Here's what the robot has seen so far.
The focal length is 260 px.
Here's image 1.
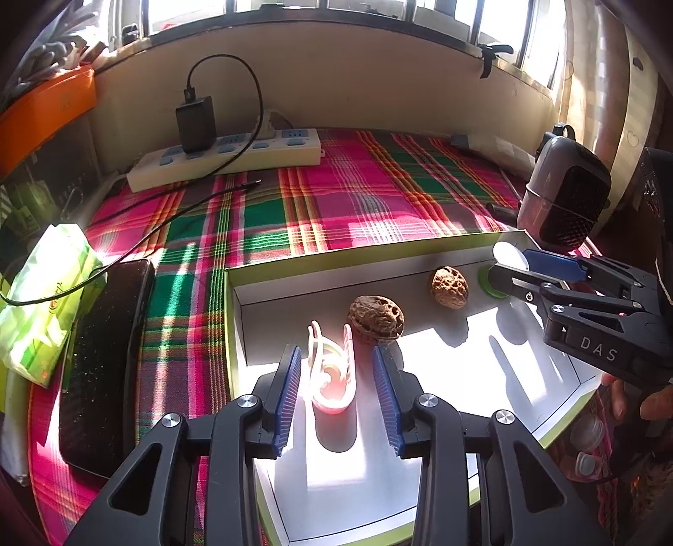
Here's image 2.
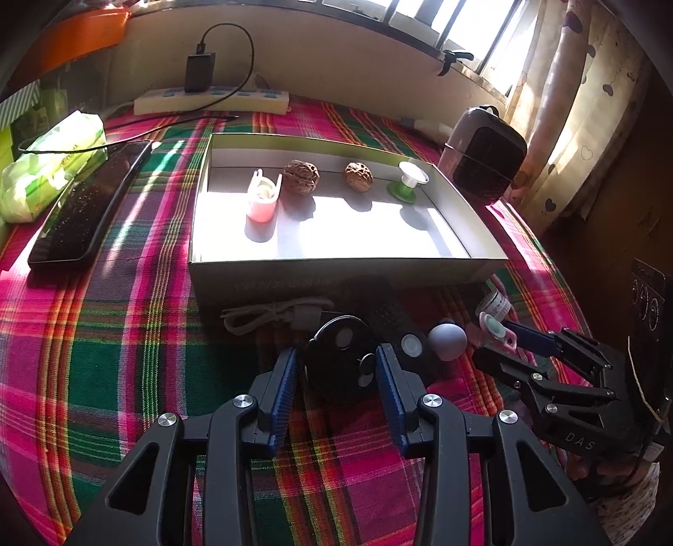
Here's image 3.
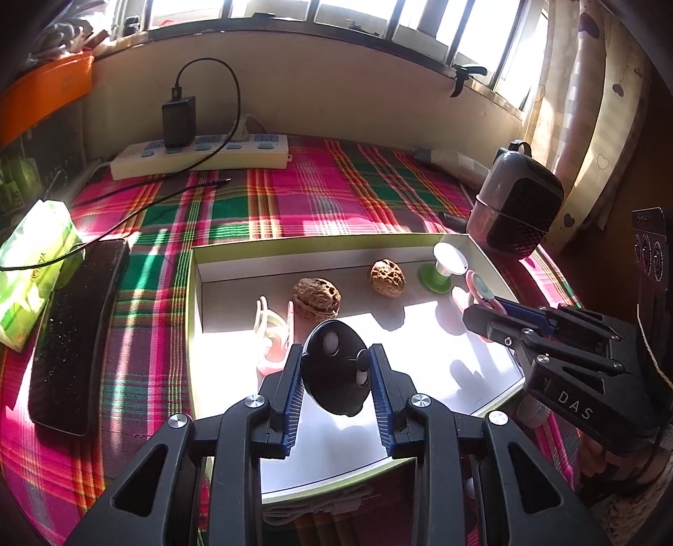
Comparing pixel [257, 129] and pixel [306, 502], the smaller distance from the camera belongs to pixel [306, 502].
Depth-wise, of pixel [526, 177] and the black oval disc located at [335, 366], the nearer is the black oval disc located at [335, 366].
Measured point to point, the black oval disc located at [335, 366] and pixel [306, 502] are 0.074 m apart.
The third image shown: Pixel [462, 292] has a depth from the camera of 0.170 m.
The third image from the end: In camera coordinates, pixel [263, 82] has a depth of 0.292 m.
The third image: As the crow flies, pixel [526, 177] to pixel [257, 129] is 0.382 m.
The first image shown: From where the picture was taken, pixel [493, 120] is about 0.387 m away.
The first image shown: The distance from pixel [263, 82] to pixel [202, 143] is 0.149 m.
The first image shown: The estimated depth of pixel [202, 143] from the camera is 0.252 m.
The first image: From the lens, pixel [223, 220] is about 0.212 m away.
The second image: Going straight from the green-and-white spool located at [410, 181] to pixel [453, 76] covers 0.470 m.
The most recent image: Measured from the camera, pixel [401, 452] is 0.063 m away.
